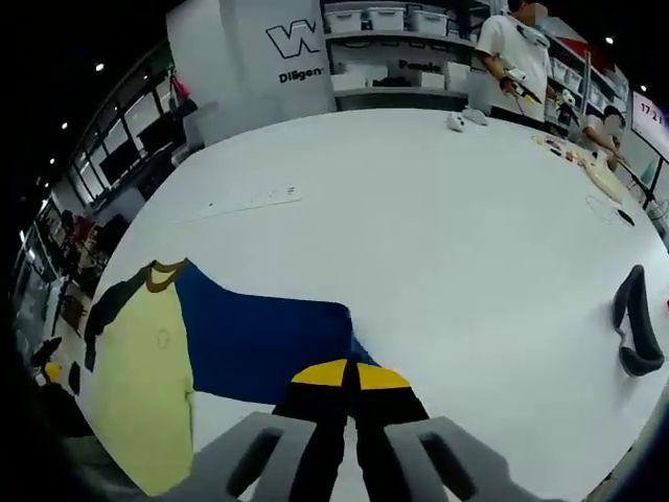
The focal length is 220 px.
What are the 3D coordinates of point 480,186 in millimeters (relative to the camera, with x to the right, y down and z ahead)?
(251, -144, 346)

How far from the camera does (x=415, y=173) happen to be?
385 mm

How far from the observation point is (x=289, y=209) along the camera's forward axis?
35.7cm

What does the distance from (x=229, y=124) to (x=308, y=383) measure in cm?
117.6

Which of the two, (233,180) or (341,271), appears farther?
(233,180)

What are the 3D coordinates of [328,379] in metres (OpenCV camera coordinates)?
(-0.009, 0.053, 0.090)

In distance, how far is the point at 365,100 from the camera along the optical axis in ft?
6.030

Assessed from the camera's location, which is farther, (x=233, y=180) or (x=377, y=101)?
(x=377, y=101)

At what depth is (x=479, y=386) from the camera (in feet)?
0.532

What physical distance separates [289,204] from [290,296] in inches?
7.24

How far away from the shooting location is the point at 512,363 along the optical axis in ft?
0.544

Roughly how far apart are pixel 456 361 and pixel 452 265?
0.119 metres

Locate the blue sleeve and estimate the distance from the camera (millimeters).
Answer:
[261,345], 213 millimeters

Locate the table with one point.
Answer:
(439,209)

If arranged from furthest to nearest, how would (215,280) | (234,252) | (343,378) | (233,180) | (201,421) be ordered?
1. (233,180)
2. (234,252)
3. (215,280)
4. (201,421)
5. (343,378)

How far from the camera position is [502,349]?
178 millimetres

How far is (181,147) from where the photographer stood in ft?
5.272

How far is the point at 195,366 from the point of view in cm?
19.9

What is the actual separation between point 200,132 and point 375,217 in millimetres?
2365
